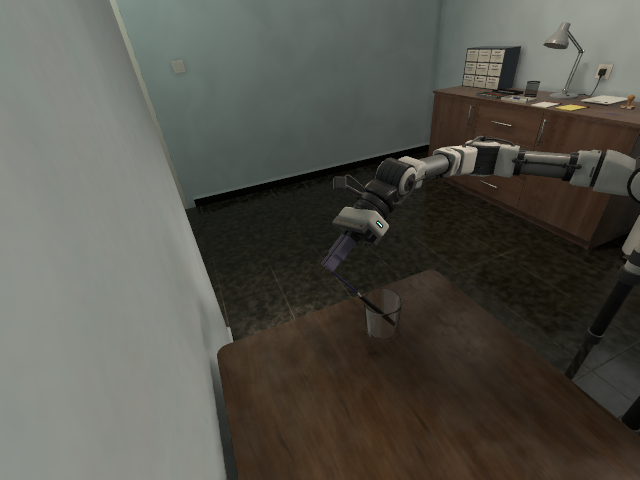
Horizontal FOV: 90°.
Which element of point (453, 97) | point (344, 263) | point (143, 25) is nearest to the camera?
point (344, 263)

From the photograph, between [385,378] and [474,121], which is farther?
[474,121]

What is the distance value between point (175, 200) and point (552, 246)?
2.31 meters

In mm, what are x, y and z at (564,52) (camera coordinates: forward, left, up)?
(2275, -1745, 1338)

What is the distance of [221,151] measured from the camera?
2974 mm

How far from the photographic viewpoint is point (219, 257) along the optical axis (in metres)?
2.36

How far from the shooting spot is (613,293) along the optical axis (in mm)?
998

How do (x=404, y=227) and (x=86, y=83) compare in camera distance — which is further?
(x=404, y=227)

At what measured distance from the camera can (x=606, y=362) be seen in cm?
141.1

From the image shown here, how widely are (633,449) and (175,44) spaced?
10.279 ft

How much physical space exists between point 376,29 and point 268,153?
60.51 inches

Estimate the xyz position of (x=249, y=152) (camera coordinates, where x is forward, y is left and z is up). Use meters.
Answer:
(3.079, 0.681, 0.845)

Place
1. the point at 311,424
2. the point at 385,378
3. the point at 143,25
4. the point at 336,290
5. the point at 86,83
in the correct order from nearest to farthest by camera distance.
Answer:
the point at 86,83 < the point at 311,424 < the point at 385,378 < the point at 336,290 < the point at 143,25

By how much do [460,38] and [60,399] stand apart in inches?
149.28

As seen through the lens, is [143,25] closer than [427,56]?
Yes

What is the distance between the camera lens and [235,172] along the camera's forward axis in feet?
10.23

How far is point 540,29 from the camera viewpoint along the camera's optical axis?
2.38 metres

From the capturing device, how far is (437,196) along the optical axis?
2.87m

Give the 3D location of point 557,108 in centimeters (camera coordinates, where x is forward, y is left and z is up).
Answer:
(198.5, -147.9, 81.9)

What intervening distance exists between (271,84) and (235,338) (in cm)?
224.8

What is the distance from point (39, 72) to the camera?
0.887 ft

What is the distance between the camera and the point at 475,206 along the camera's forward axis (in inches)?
104.87

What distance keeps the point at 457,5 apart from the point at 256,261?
2.99 metres
